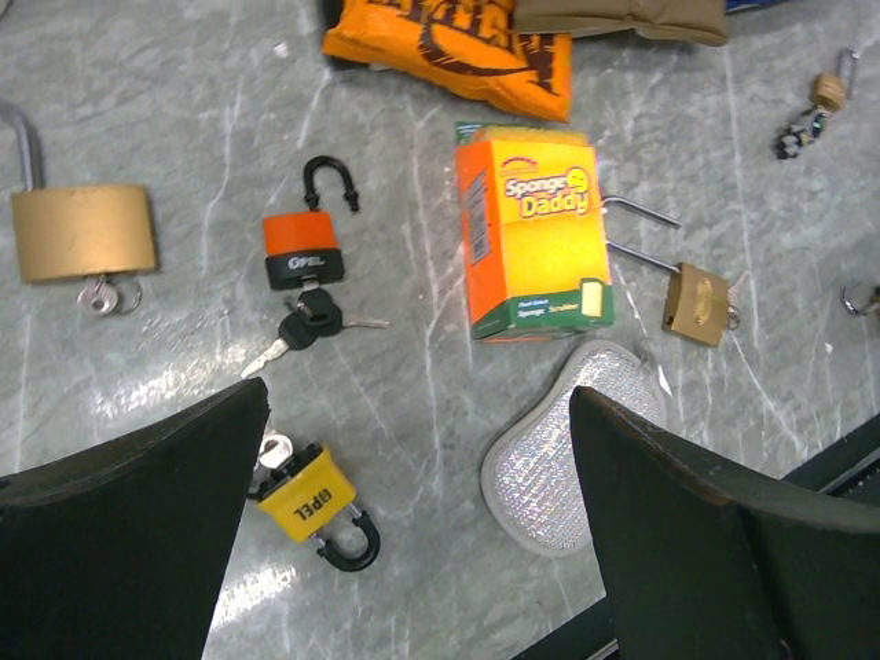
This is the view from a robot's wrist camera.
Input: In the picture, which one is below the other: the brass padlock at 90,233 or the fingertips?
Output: The fingertips.
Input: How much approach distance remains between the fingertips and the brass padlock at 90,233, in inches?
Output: About 5.8 inches.
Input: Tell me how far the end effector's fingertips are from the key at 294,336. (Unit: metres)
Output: About 0.199 metres.
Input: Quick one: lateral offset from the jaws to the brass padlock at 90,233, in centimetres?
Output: 18.9 centimetres left.
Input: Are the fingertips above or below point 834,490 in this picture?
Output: Above.
